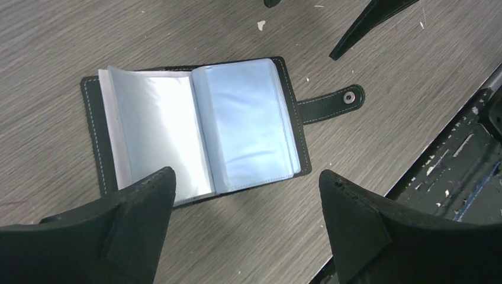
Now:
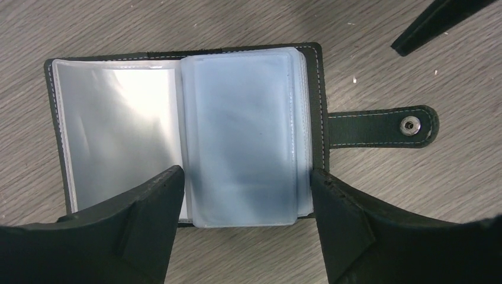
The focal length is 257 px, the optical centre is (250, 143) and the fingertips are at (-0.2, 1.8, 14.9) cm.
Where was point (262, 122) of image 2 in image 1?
[258, 110]
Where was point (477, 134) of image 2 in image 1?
[383, 107]
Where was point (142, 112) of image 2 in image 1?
[170, 111]
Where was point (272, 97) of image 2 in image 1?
[262, 92]
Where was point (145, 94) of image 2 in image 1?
[169, 95]
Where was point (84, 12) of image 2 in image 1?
[106, 42]
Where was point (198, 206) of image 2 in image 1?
[220, 178]
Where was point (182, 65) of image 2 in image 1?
[193, 74]
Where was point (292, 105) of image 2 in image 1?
[276, 95]
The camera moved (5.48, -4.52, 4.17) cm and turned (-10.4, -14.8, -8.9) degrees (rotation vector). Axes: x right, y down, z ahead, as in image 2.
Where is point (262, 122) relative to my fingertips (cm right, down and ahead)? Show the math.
In image 1: (258, 110)
Lens distortion: small
Without the rotation = (258, 110) rotated by (10.4, 14.8, 8.9) degrees = (338, 65)
Disparity in x = 338 - 262 = 76 px
Pixels from centre = 338 - 250 = 88 px
Depth = (focal length * move right - pixels from centre * move ahead) / disparity = (257 * 5.48 - 88 * 4.17) / 76 = (1408.36 - 366.96) / 76 = 1041.4 / 76 = 13.7 cm
Right of the camera = (x - centre x) * depth / focal length = (262 - 250) * 13.7 / 257 = 0.6 cm
Down from the camera = (y - centre y) * depth / focal length = (122 - 143) * 13.7 / 257 = -1.1 cm
Offset = (right, down, depth) - fingertips = (0.6, -1.1, 13.7) - (-0.2, 1.8, 14.9) = (0.8, -2.9, -1.2) cm
Between the fingers? no
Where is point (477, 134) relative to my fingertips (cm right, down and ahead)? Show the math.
In image 1: (383, 107)
Lens distortion: small
Without the rotation = (383, 107) rotated by (10.4, 14.8, 8.9) degrees = (501, 78)
Disparity in y = 78 - 134 = -56 px
Pixels from centre = 78 - 143 = -65 px
Depth = (focal length * move down - pixels from centre * move ahead) / disparity = (257 * (-4.52) - (-65) * 4.17) / (-56) = (-1161.64 - (-271.05)) / (-56) = -890.59 / (-56) = 15.9 cm
Right of the camera ~ 14.2 cm
Down from the camera ~ -0.6 cm
Offset = (right, down, depth) - fingertips = (14.2, -0.6, 15.9) - (-0.2, 1.8, 14.9) = (14.4, -2.4, 1.0) cm
Between the fingers? no
